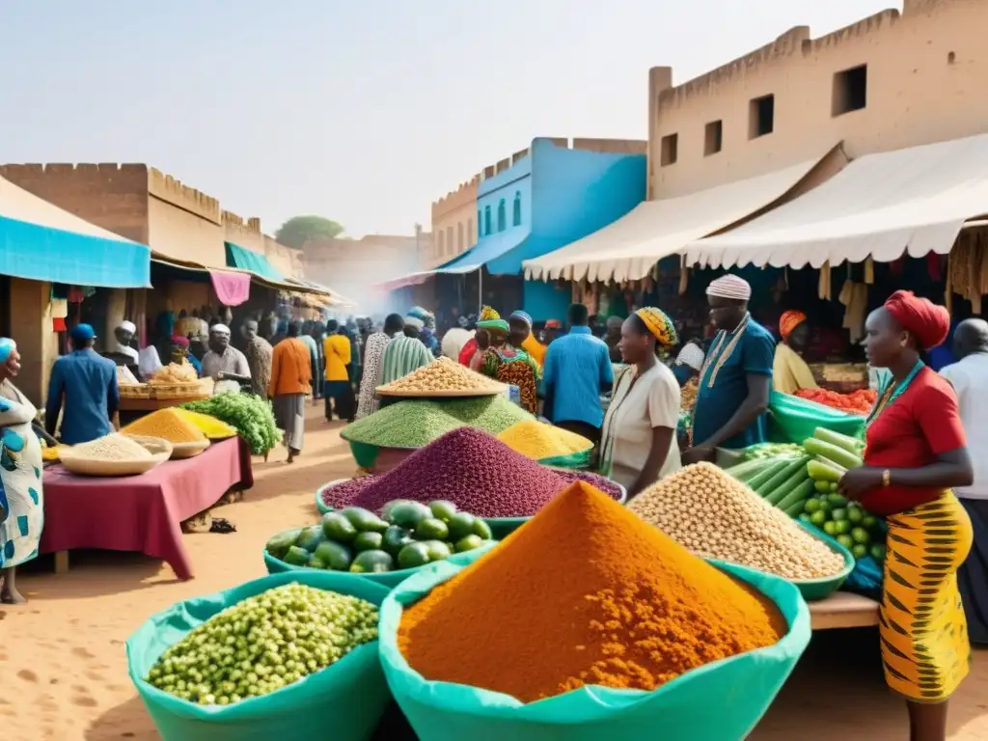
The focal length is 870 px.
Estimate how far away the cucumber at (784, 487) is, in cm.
344.7
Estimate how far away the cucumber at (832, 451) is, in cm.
346.9
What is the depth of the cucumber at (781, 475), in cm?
351.8
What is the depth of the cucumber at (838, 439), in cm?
368.8
